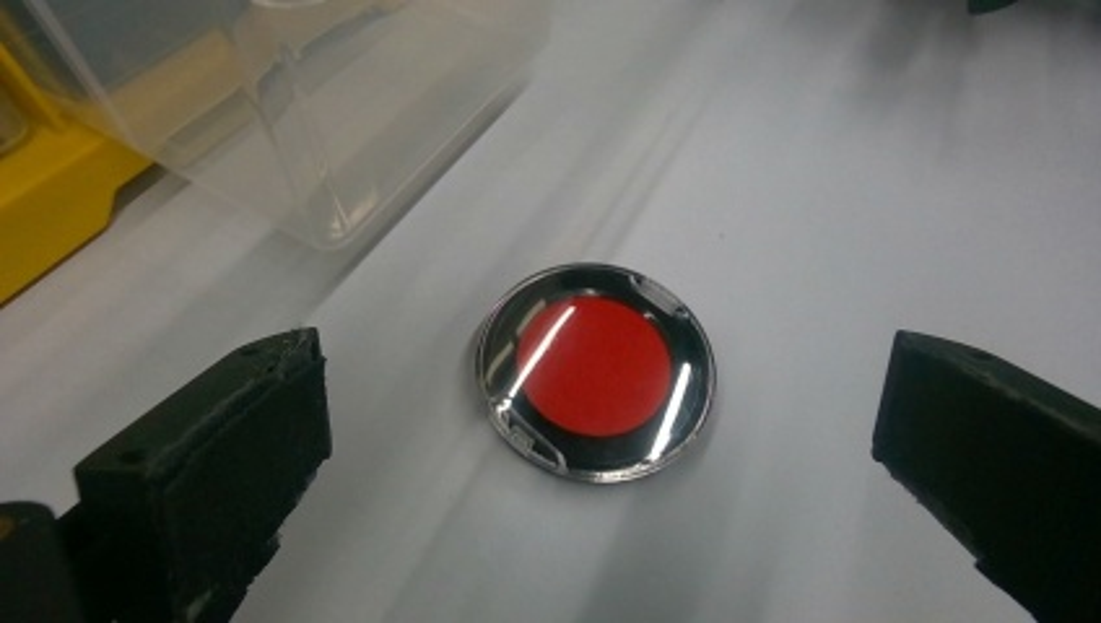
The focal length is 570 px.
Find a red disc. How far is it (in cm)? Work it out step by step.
Pixel: (593, 369)
Edge pixels: (518, 366), (668, 366)
Size in the image = 668 - 518 = 150 px
Physical size ≈ 4.0 cm
Distance = focal length * physical size / size in the image = 570 * 4.0 / 150 = 15.2 cm
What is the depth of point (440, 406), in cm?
14.8
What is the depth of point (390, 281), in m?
0.17
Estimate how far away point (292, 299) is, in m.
0.16
